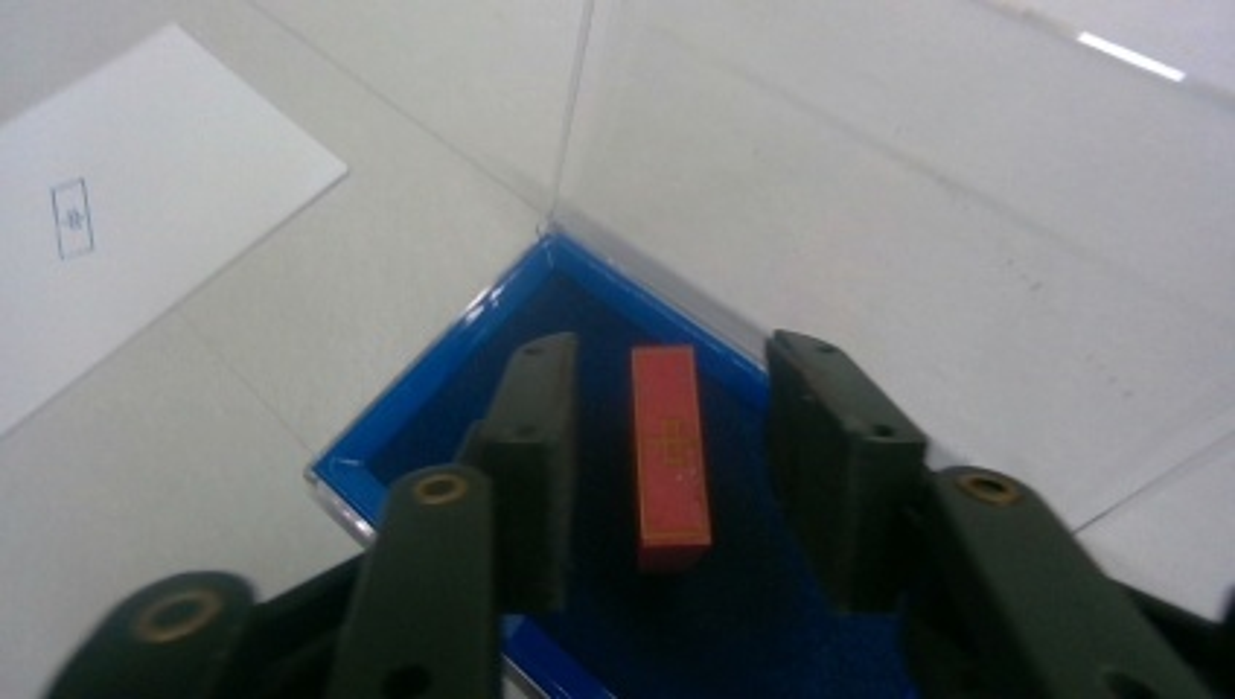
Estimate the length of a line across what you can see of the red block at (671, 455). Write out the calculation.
Physical size ≈ 1.0 cm
Endpoints: (633, 458), (702, 454)
Size in the image = √((702 - 633)² + (458 - 454)²) = 69 px
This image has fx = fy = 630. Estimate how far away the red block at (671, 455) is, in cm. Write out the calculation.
Distance from the camera = focal length × physical size / size in the image = 630 × 1.0 / 69 = 9.1 cm
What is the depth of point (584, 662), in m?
0.12
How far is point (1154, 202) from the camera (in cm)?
18.2
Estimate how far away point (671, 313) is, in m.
0.15
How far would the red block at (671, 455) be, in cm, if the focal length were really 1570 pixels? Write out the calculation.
Distance from the camera = focal length × physical size / size in the image = 1570 × 1.0 / 69 = 22.8 cm
